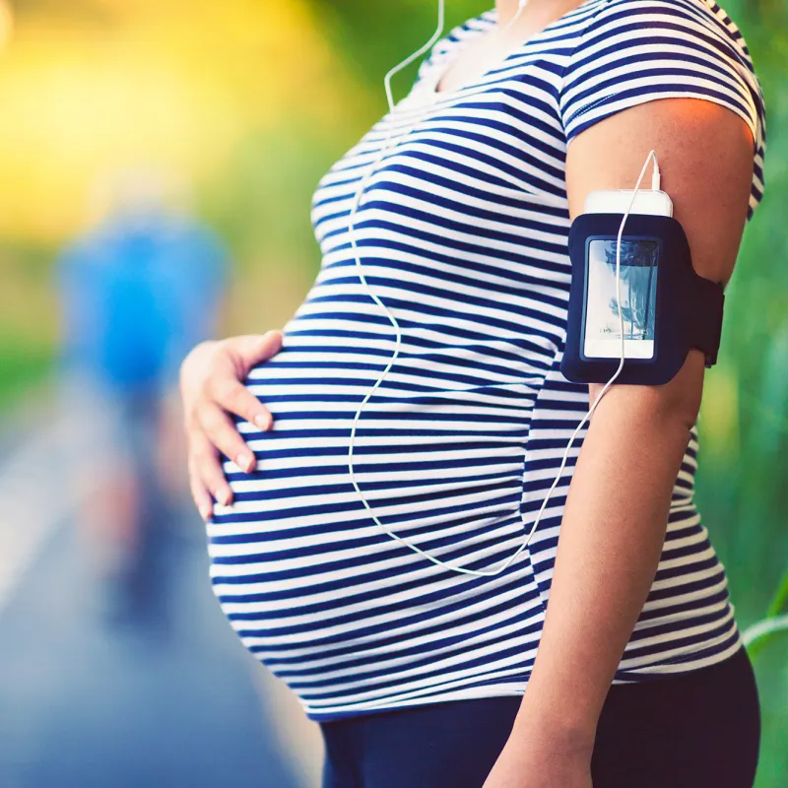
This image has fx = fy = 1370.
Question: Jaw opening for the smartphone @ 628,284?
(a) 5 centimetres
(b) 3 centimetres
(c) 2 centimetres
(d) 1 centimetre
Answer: (a)

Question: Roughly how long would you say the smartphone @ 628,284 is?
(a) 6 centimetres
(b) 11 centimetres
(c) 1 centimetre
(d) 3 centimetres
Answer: (b)

